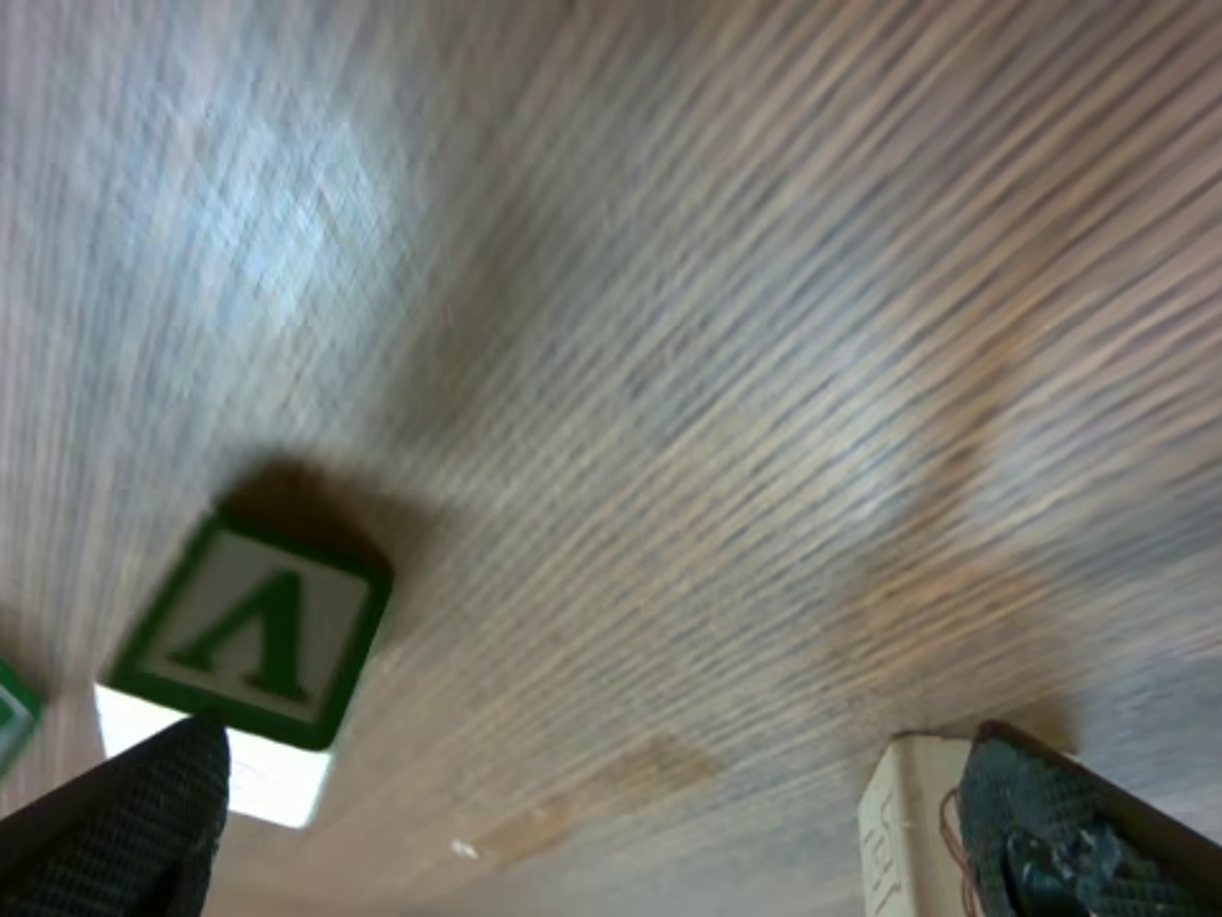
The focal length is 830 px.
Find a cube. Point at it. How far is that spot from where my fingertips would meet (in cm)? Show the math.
Where the fingertips would meet: at (593, 761), depth ≈ 9.5 cm
Cube: at (250, 645), depth ≈ 11.2 cm
Forward = object depth − fingertip depth = 11.2 − 9.5 = 1.7 cm
Right of the fingertips ≈ -4.7 cm
Down from the fingertips ≈ -0.9 cm
Distance = √(forward² + right² + down²) = √(1.7² + (-4.7)² + (-0.9)²) = 5.1 cm
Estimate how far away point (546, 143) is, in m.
0.07
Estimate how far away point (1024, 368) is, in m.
0.08
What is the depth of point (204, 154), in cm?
7.9
